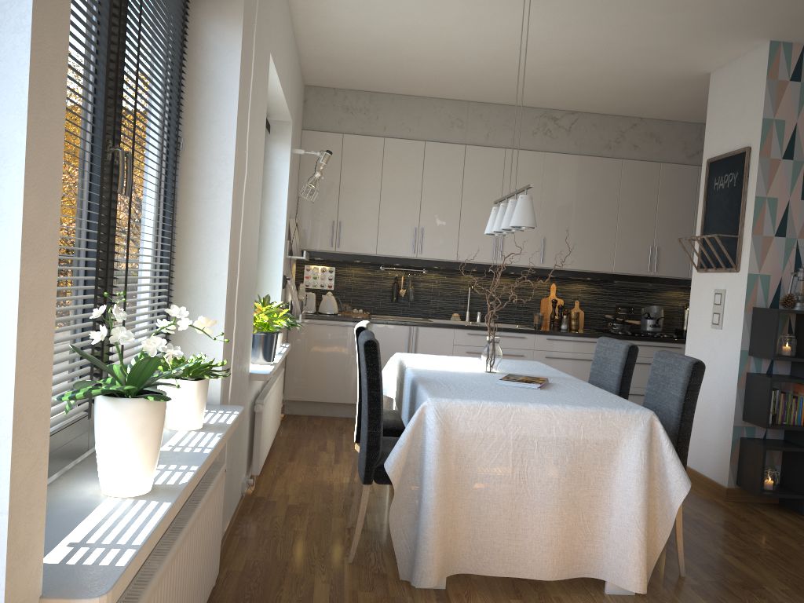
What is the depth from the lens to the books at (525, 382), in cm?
330.7
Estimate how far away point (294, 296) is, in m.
5.325
